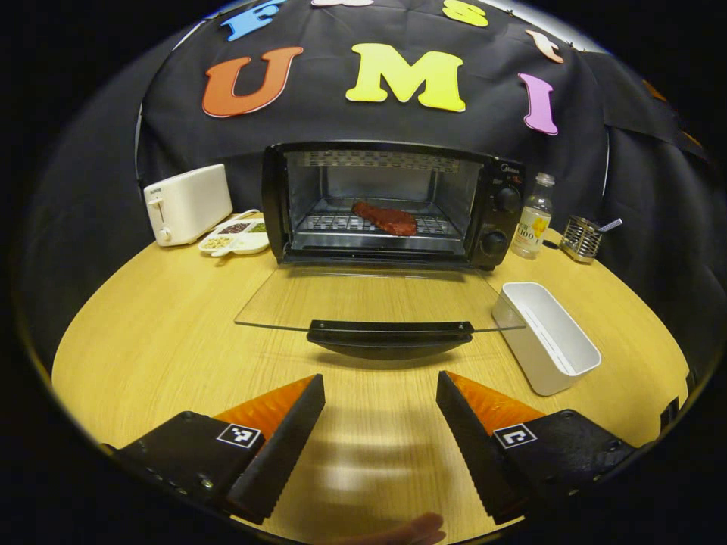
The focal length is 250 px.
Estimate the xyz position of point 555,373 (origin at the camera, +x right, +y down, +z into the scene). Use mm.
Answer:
(160, 98, 139)

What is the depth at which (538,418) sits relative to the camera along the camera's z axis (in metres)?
0.063

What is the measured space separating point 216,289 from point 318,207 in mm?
244

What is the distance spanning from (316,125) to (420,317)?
1.916 ft

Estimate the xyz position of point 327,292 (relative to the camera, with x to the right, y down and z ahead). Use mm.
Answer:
(-45, 28, 299)

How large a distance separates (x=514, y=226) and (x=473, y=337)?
18.2cm

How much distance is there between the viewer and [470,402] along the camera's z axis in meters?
0.098

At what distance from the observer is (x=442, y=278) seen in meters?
0.330

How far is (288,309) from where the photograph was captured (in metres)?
0.268

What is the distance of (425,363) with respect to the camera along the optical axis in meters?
0.205

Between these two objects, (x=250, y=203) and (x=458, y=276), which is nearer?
(x=458, y=276)

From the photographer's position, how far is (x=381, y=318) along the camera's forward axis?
26.0 centimetres

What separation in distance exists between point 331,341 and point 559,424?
16.6 cm

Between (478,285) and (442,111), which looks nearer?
(478,285)

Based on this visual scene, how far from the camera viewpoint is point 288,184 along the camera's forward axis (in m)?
0.279

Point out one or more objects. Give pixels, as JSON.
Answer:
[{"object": "wooden table", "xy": [151, 341]}, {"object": "black electric oven", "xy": [387, 203]}]

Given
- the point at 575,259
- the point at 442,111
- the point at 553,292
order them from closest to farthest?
the point at 553,292 → the point at 575,259 → the point at 442,111

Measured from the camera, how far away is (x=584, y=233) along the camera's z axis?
1.144 feet
